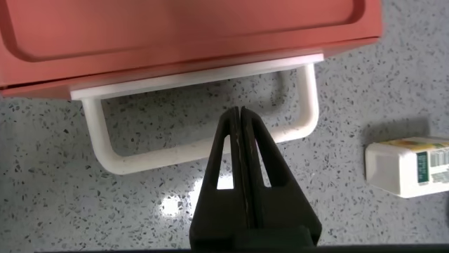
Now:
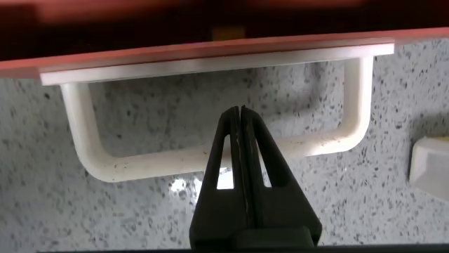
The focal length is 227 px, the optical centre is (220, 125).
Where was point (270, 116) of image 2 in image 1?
hidden
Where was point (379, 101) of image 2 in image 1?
[333, 116]
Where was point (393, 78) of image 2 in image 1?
[342, 98]
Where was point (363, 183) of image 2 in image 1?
[330, 185]
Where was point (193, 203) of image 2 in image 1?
[189, 212]
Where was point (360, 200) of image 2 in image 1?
[329, 199]
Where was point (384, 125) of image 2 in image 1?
[340, 135]
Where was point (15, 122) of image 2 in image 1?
[39, 154]
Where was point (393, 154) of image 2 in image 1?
[350, 158]
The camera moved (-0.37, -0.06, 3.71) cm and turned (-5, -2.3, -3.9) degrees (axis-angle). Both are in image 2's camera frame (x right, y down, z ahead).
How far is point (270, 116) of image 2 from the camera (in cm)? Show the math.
Match in image 1: hidden, so can't triangulate
Estimated depth ≈ 15.6 cm
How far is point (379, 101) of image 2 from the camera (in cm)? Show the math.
Match in image 1: (333, 116)
Lens distortion: small
Without the rotation = (333, 116) rotated by (5, 2.3, 3.9) degrees = (346, 104)
Shift in x = 346 − 379 = -33 px
Pixels from centre = 346 − 220 = 126 px
Depth = (focal length × move right − pixels from centre × move ahead) / shift = (227 × (-0.37) − 126 × 3.71) / (-33) = (-83.99 − 467.46) / (-33) = -551.45 / (-33) = 16.7 cm
